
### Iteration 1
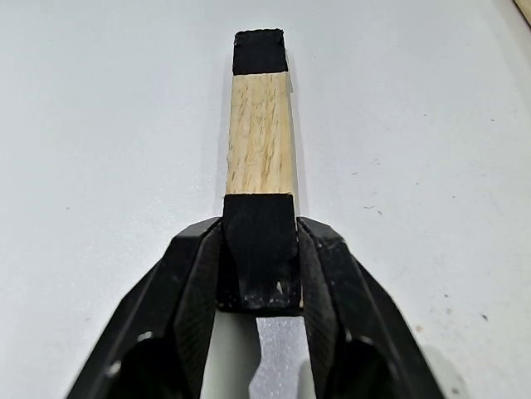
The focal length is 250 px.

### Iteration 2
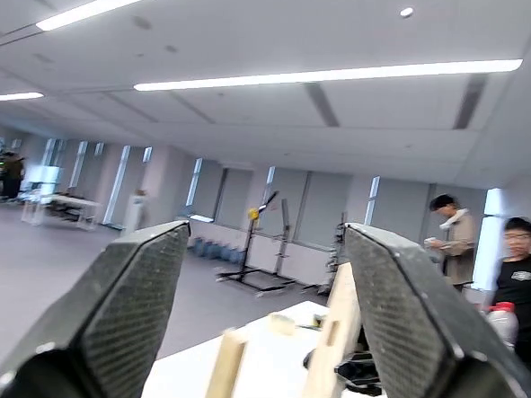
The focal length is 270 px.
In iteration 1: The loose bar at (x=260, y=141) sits 10.9 centimeters from the camera.
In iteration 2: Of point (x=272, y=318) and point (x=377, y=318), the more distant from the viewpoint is point (x=272, y=318).
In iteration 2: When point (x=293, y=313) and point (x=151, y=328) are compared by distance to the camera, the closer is point (x=151, y=328).
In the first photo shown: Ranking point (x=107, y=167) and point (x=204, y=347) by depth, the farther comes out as point (x=107, y=167).
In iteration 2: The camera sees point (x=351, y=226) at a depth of 9.0 centimeters.
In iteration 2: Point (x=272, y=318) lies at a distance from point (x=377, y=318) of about 102.0 centimeters.
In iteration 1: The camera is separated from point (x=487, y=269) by 8.6 centimeters.
